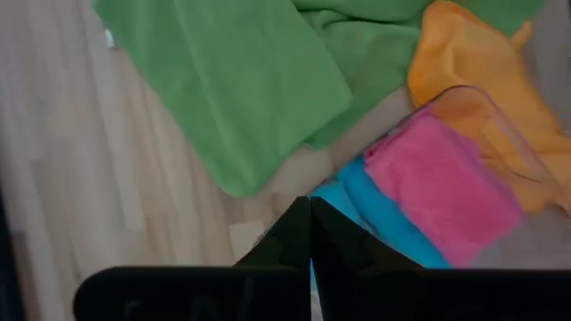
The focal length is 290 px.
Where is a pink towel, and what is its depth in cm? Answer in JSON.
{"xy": [426, 170], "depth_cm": 28.1}
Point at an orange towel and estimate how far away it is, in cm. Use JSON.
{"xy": [467, 54], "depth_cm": 30.9}
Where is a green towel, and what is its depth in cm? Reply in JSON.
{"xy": [266, 84], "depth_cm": 31.9}
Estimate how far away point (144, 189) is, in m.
0.338
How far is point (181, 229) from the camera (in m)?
0.339
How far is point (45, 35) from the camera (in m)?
0.335
